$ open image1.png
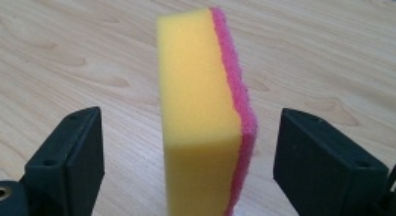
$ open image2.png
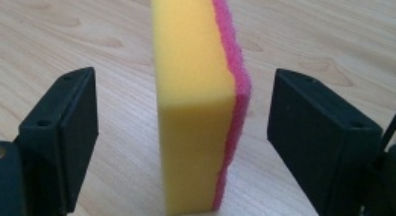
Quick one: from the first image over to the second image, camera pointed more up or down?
down

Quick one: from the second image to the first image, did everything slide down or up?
down

